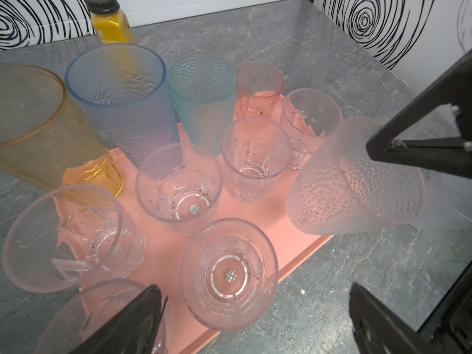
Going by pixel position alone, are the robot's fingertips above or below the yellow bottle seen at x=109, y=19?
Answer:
below
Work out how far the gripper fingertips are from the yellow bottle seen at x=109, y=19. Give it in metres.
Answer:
0.415
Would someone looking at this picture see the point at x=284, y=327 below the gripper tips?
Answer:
yes
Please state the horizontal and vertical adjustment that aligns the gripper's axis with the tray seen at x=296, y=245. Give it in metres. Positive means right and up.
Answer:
[0.058, -0.112]
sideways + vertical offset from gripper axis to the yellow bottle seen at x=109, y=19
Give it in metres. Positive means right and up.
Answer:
[-0.220, 0.158]
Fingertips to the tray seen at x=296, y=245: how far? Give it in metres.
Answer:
0.193
